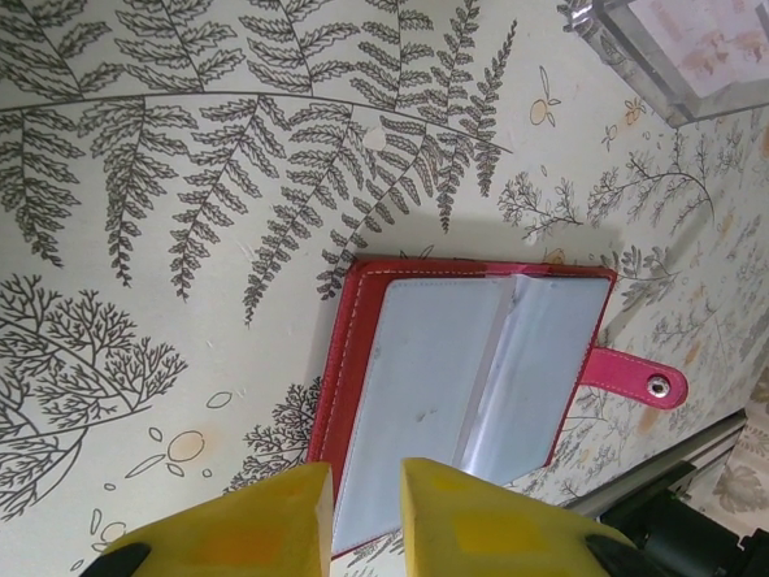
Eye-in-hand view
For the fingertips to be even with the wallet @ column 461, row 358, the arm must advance 7.6 cm.
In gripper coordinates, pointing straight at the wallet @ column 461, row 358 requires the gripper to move down.
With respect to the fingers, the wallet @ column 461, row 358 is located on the right.
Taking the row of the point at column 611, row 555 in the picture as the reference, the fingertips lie above it.
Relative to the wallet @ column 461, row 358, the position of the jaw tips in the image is lower.
